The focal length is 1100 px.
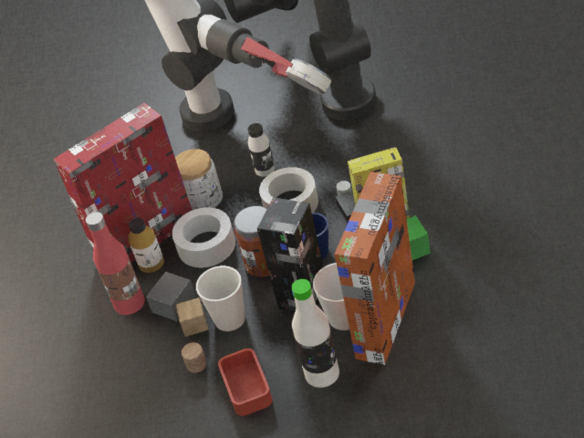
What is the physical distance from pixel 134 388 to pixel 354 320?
42.0 centimetres

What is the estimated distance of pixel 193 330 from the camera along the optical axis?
2007 mm

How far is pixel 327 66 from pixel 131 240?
0.541 meters

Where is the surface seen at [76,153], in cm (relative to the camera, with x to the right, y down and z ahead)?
(-38.9, -11.8, 199.2)

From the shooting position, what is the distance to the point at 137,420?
190.1 centimetres

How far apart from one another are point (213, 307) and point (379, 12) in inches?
38.97

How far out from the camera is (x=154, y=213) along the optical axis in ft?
7.029

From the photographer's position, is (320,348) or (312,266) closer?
(320,348)

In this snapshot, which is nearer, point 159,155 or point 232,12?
point 159,155

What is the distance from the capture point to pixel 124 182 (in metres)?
2.051

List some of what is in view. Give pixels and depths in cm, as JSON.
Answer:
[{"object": "bottle", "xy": [313, 338], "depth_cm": 179.0}, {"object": "can", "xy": [308, 76], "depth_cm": 207.6}]

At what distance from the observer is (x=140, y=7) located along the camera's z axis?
2794 mm

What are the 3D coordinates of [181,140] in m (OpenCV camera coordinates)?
(-0.242, -0.172, 2.405)

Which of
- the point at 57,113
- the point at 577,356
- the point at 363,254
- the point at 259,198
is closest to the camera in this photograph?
the point at 363,254

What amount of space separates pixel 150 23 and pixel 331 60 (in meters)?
0.677

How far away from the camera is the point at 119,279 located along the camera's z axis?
6.582 ft

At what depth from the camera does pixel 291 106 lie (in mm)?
2424

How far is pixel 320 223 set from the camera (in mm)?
2080
